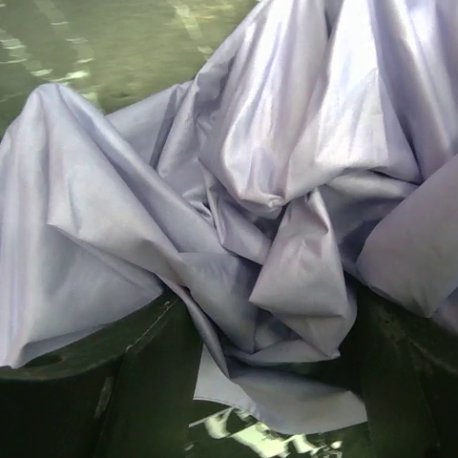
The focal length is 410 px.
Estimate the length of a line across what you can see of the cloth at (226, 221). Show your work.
Actual size ~ 12.8 cm
Endpoints: (226, 40), (226, 403)
Apparent size = 403 - 40 = 363 px
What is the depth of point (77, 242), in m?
0.112
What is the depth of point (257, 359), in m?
0.134
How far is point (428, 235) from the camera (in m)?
0.106
